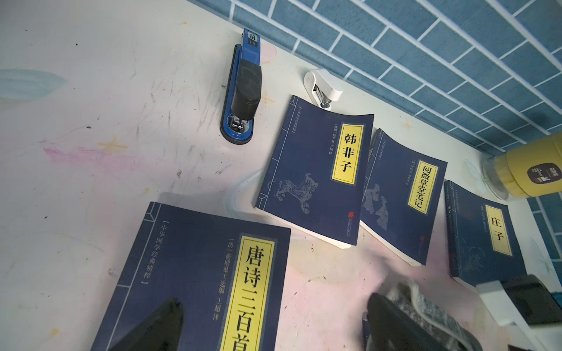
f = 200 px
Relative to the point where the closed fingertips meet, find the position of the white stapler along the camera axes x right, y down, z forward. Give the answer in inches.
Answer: (2.9, -7.7, 8.0)
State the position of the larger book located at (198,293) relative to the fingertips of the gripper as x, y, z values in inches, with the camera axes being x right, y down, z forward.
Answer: (-2.5, 1.2, 2.7)
